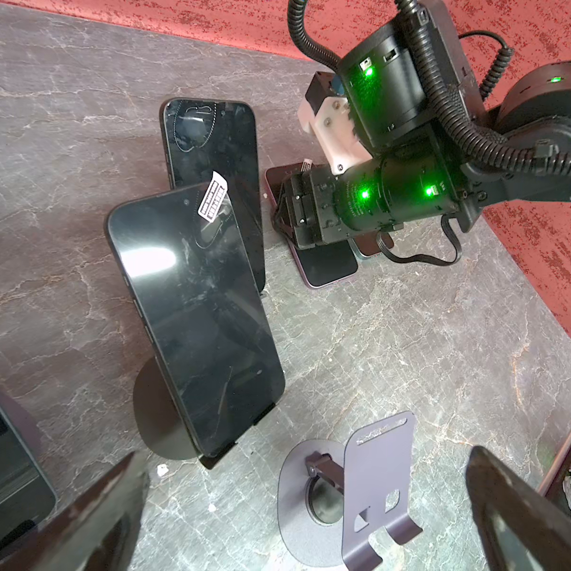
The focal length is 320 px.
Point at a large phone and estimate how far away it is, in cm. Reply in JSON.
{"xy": [175, 242], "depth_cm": 17.5}
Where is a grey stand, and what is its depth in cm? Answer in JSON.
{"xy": [359, 474], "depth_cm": 19.3}
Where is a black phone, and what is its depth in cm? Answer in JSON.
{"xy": [207, 129], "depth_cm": 22.4}
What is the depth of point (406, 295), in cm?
42.5
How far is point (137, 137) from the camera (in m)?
0.353
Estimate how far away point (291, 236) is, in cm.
33.6
